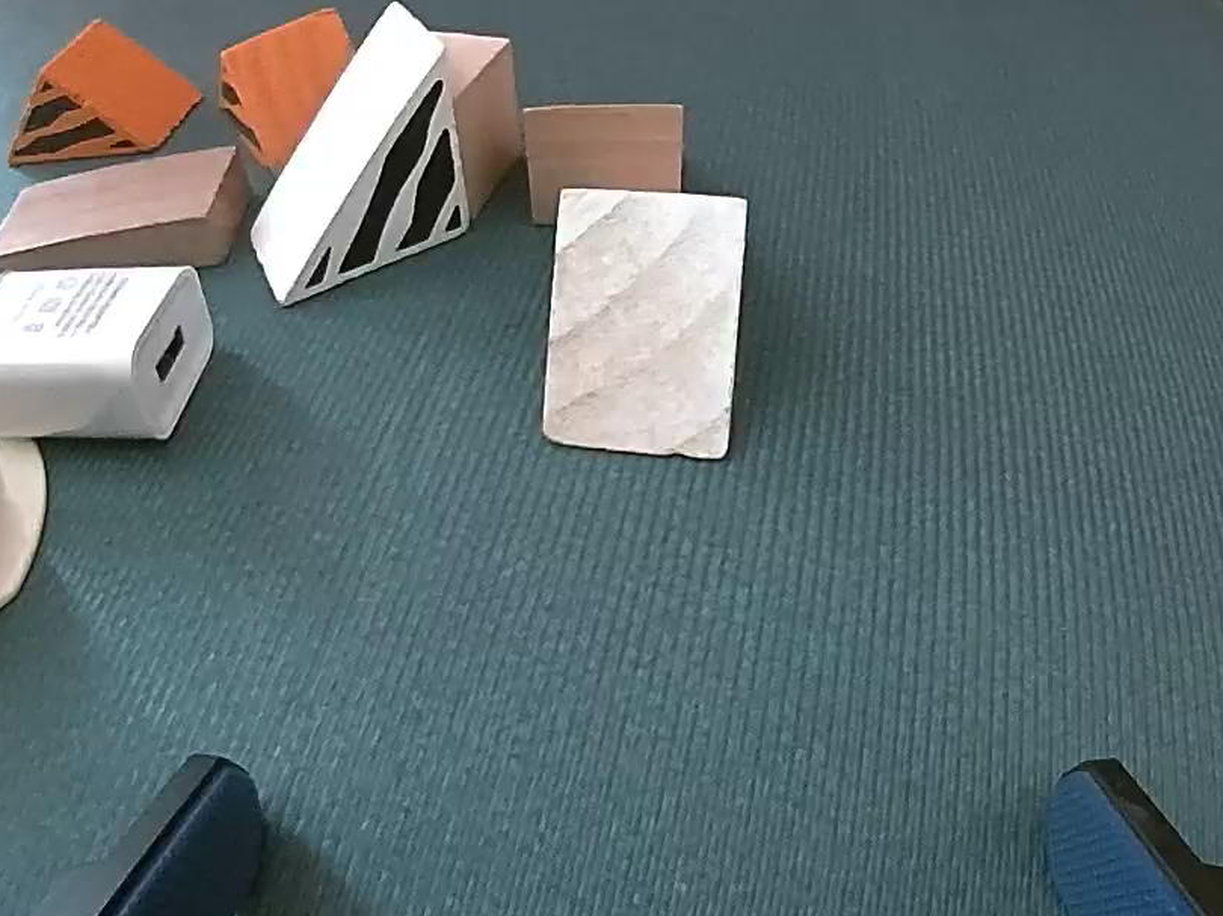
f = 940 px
Does the flat white block seen at (648, 323) fit in 6 cm of space side to side? (Y/N) Answer: Y.
Which of the brown block seen at (118, 225) and the white charger seen at (80, 353) is at the greater distance from the camera? Reply in plain English. Answer: The brown block is further away.
Find the real distance, not the image one, between the white striped wedge seen at (367, 172) and the brown block seen at (118, 225). (Unit: centimeters) Reply in plain English. Answer: Straight line: 6.0 cm.
